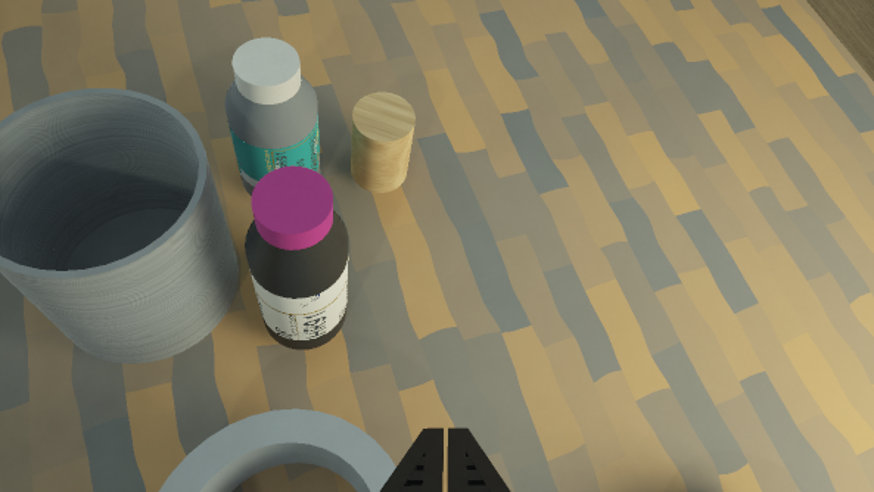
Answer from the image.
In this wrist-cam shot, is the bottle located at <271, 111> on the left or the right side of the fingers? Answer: Left.
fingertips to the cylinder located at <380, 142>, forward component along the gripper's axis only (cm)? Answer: 21.1 centimeters.
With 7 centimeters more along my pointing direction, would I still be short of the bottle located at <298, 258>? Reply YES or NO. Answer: YES.
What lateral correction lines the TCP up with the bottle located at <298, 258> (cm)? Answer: 5.8 centimeters to the left.
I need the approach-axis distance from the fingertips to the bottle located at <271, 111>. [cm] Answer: 17.9 centimeters.
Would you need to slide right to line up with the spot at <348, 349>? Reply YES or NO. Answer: NO.
